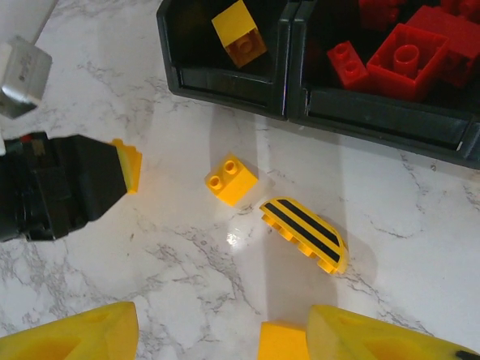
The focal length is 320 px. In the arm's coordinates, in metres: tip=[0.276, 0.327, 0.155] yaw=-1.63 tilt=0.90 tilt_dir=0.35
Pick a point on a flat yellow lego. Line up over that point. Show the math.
Flat yellow lego: at (284, 357)
Where the gripper would land: (317, 320)
Error right in the image ≈ -0.015 m
Error up in the image ≈ -0.020 m
Image right, in the arm's axes = (cos(yaw), sin(yaw)) = (cos(-1.63), sin(-1.63)) = (-0.059, -0.998)
Image up, in the arm's axes = (-sin(yaw), cos(yaw)) = (0.998, -0.059)
Move = error right × image right + error up × image up = -0.015 × (-0.059, -0.998) + (-0.020) × (0.998, -0.059) = (-0.019, 0.016) m
New position = tip + move = (0.276, 0.327) + (-0.019, 0.016) = (0.257, 0.343) m
Distance to move = √((-0.019)² + 0.016²) = 0.025 m
Lined up before moving (within 0.02 m)? 0.025 ≥ 0.02, so no
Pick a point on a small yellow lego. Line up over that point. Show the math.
Small yellow lego: at (233, 179)
Where the gripper would land: (317, 320)
Error right in the image ≈ -0.045 m
Error up in the image ≈ 0.098 m
Image right, in the arm's axes = (cos(yaw), sin(yaw)) = (cos(-1.63), sin(-1.63)) = (-0.059, -0.998)
Image up, in the arm's axes = (-sin(yaw), cos(yaw)) = (0.998, -0.059)
Move = error right × image right + error up × image up = -0.045 × (-0.059, -0.998) + 0.098 × (0.998, -0.059) = (0.100, 0.039) m
New position = tip + move = (0.276, 0.327) + (0.100, 0.039) = (0.376, 0.366) m
Distance to move = √(0.100² + 0.039²) = 0.107 m
Lined up before moving (within 0.02 m)? 0.107 ≥ 0.02, so no
